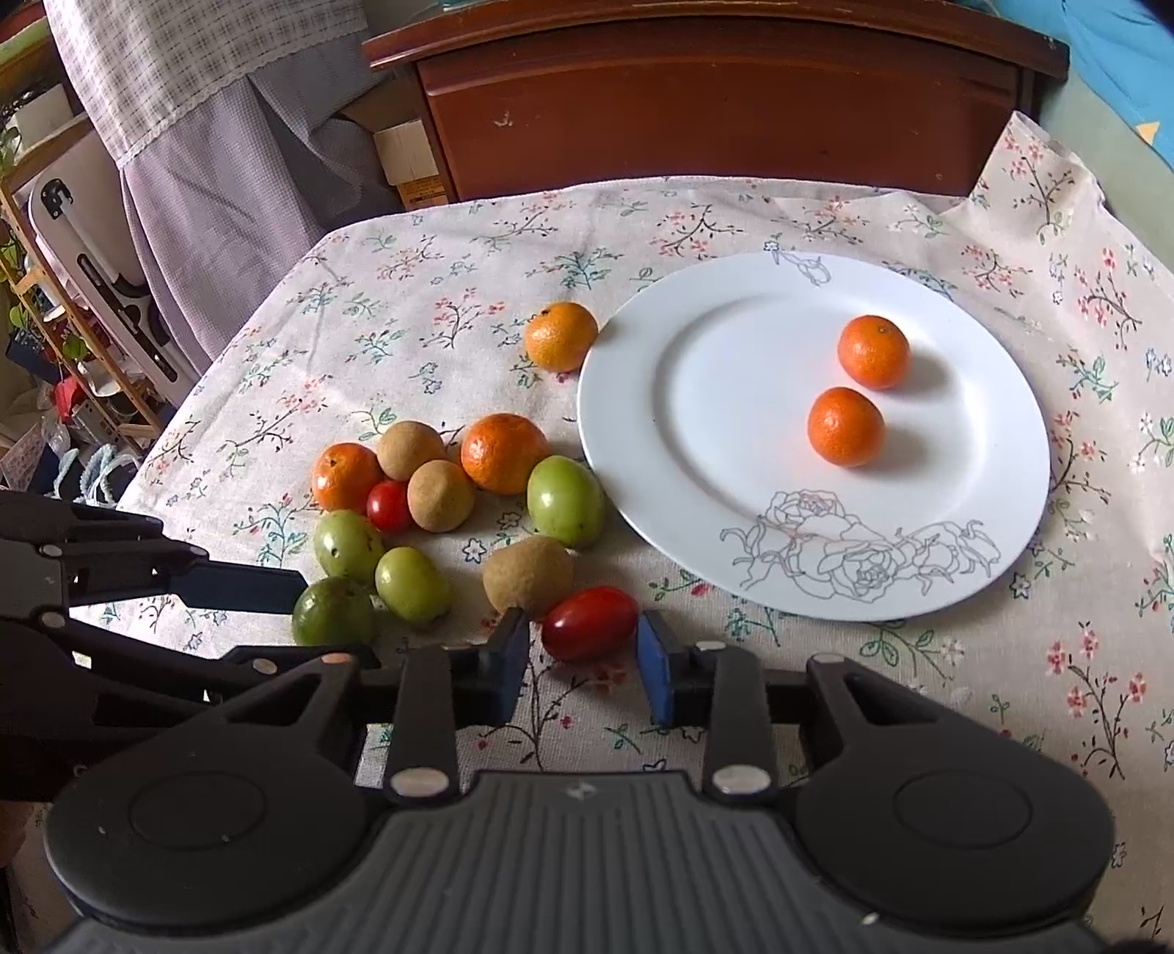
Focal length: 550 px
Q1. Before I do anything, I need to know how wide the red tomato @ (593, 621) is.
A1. 0.021 m

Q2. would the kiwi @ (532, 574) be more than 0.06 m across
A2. no

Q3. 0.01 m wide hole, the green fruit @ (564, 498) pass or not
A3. no

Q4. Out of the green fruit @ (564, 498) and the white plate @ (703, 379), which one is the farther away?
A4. the white plate

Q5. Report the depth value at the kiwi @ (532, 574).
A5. 0.168 m

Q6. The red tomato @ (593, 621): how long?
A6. 0.031 m

